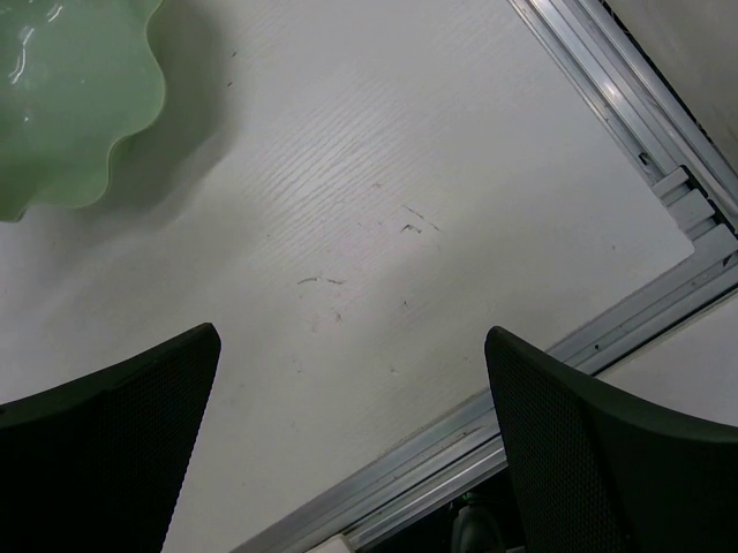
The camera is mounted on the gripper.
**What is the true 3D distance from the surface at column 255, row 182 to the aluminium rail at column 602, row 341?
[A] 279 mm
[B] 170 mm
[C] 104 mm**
[A]

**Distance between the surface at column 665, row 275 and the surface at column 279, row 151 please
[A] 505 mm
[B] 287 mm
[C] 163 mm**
[B]

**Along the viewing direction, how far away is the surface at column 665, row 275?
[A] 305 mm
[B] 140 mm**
[A]

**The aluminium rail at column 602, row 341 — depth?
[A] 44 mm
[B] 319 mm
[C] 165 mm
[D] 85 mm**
[B]

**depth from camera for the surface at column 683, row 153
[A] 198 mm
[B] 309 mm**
[B]

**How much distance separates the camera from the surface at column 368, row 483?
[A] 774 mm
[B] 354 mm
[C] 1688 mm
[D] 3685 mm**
[B]

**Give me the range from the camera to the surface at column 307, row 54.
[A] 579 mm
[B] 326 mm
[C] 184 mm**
[B]

